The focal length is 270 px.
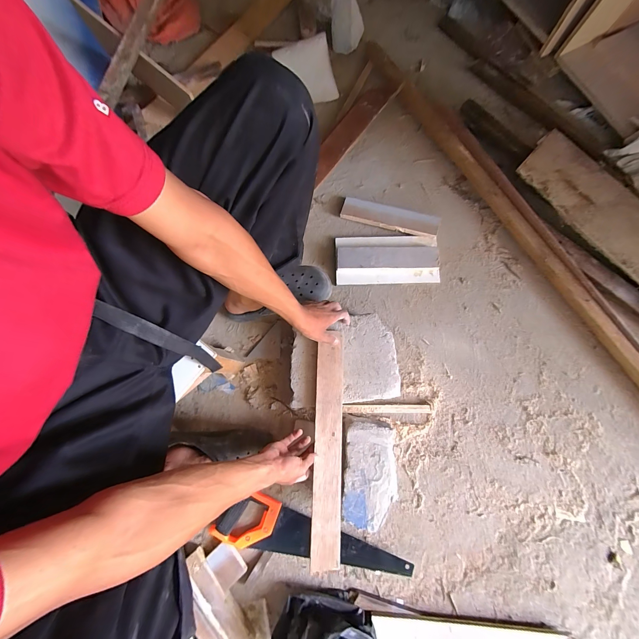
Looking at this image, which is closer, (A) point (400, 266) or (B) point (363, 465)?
(B) point (363, 465)

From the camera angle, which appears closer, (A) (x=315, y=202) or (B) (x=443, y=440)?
(B) (x=443, y=440)

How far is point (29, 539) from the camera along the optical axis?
0.206m

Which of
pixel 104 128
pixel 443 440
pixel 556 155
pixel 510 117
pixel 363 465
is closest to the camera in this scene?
pixel 104 128

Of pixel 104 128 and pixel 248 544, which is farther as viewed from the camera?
pixel 248 544

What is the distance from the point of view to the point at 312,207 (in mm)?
787

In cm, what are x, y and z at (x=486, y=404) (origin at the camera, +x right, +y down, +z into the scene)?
(40.5, 20.5, 65.8)

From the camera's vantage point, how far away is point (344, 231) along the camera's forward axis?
772 mm

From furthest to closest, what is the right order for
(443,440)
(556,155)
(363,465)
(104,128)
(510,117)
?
(510,117) > (556,155) > (443,440) > (363,465) > (104,128)

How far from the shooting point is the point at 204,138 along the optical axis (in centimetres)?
29.7

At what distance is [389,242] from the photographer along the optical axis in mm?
748

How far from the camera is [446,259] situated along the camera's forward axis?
0.743 meters

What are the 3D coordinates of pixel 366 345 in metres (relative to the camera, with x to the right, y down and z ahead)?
(0.109, 0.061, 0.632)

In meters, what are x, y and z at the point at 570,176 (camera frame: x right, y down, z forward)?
(0.651, -0.372, 0.707)

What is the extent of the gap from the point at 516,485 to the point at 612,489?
20.8 cm

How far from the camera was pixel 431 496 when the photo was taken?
621 millimetres

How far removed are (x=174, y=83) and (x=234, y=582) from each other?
46.66 inches

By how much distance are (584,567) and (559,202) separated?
0.847 meters

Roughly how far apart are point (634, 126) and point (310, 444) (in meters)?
1.226

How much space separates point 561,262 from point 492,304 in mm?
194

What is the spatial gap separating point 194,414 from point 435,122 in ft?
3.557

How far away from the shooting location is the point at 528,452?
631 mm

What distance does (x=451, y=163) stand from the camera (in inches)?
31.30
